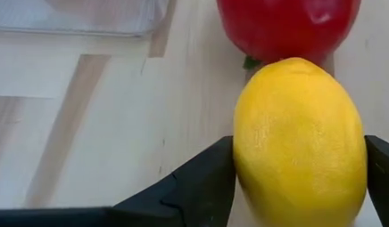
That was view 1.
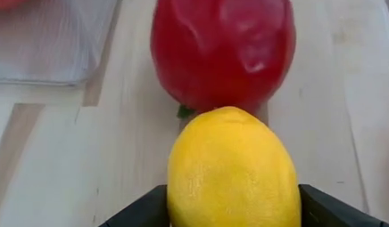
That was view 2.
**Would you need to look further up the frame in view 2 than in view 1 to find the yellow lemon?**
No.

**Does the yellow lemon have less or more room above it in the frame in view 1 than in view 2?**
Less.

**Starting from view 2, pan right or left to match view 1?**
Left.

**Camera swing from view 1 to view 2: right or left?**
Right.

